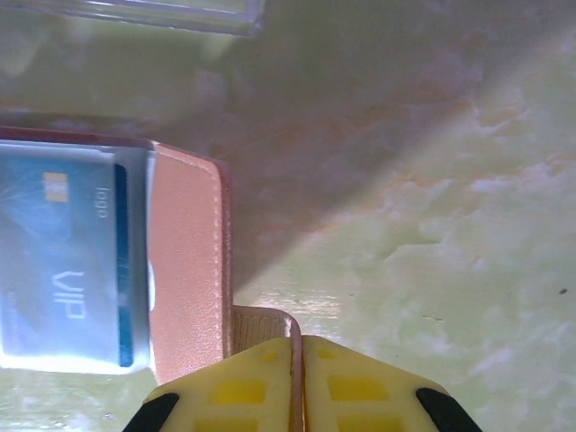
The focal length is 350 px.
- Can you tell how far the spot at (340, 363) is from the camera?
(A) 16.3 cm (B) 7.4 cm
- (B)
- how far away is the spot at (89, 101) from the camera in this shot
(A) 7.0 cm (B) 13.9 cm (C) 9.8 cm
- (B)
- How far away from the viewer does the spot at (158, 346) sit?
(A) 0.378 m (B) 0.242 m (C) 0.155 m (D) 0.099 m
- (C)
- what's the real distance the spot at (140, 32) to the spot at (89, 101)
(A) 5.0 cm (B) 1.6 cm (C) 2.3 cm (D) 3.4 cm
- (D)
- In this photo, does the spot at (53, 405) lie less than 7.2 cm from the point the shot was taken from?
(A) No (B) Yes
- (A)
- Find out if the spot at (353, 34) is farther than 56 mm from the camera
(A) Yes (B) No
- (A)
